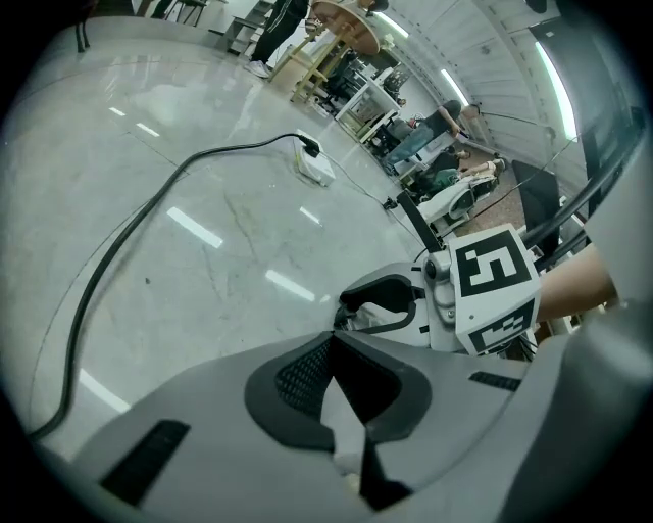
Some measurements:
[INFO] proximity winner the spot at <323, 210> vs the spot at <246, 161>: the spot at <246, 161>
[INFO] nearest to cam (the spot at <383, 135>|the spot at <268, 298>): the spot at <268, 298>
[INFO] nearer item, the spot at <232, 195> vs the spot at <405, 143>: the spot at <232, 195>
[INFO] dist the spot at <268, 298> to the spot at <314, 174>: 11.1 inches
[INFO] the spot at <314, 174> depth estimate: 12.4 inches
